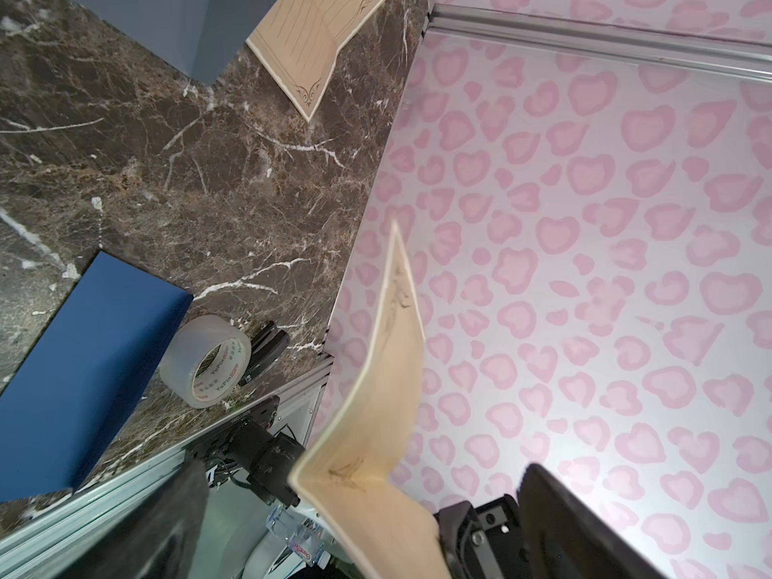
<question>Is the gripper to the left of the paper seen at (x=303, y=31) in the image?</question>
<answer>No</answer>
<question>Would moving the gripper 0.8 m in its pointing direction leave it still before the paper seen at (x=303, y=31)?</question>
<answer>No</answer>
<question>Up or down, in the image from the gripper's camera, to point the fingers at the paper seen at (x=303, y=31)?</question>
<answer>up</answer>
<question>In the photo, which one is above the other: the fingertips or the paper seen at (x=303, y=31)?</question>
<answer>The paper seen at (x=303, y=31)</answer>
